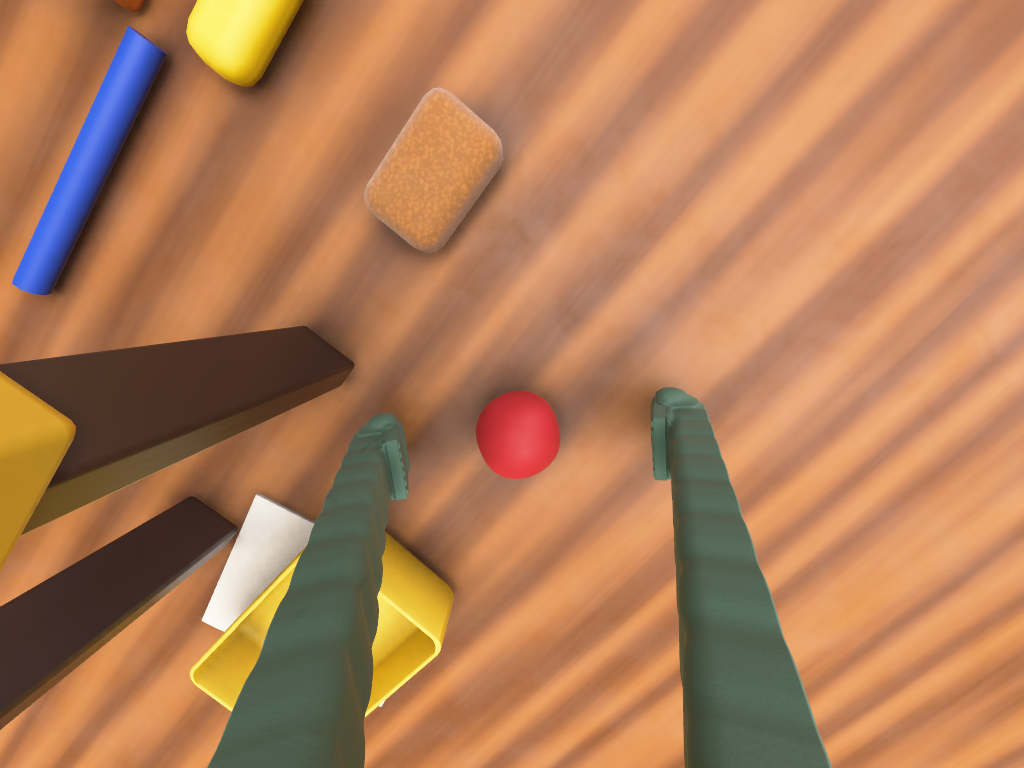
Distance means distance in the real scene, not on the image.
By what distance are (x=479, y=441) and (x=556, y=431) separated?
0.141ft

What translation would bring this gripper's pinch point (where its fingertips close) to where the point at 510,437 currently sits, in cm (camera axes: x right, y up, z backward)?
(-0.9, 0.2, 3.2)

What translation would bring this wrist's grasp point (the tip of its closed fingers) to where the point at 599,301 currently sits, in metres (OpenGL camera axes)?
(0.043, 0.077, 0.004)

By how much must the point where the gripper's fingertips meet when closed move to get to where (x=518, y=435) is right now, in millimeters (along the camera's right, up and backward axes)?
(-5, 3, 33)

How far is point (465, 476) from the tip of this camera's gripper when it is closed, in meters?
0.06

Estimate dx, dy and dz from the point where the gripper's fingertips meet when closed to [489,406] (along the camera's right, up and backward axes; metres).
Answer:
(-0.021, 0.016, 0.013)

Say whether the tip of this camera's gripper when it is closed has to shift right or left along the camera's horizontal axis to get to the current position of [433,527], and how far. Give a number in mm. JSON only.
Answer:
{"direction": "left", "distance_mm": 62}

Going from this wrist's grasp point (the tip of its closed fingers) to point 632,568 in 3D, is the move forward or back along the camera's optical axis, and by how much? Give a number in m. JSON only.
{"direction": "forward", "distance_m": 0.034}

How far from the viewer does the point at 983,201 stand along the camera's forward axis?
20.7 cm

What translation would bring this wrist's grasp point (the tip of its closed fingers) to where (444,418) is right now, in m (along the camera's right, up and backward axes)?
(-0.052, 0.007, -0.017)

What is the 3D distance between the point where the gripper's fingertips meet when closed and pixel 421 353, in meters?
0.08

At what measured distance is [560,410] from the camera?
24.4 centimetres

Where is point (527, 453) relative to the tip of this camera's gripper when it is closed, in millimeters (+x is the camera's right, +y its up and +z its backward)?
(-1, -7, 32)

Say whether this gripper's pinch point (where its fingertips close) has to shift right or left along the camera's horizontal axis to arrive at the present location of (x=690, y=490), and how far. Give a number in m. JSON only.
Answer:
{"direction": "right", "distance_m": 0.047}

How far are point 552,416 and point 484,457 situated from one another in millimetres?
44

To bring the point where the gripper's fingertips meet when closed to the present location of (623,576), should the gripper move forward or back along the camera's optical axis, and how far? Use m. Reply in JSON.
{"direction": "forward", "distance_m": 0.036}

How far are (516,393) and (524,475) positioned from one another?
0.149 feet

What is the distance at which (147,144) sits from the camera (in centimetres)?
22.2

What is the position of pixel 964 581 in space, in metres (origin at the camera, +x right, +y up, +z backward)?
(0.296, -0.129, -0.255)

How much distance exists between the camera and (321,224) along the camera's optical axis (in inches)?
8.93
